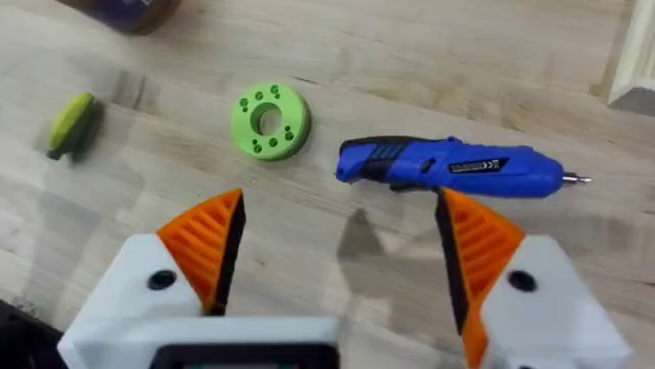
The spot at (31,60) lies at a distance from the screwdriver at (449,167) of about fifty-nine centimetres.
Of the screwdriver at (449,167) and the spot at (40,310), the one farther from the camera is the spot at (40,310).
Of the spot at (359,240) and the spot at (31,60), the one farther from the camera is the spot at (31,60).
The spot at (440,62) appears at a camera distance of forty centimetres.
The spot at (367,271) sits thirty-eight centimetres from the camera.
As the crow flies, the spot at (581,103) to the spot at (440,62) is fourteen centimetres.
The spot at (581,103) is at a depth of thirty-six centimetres.
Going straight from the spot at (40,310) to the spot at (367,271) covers forty-two centimetres.
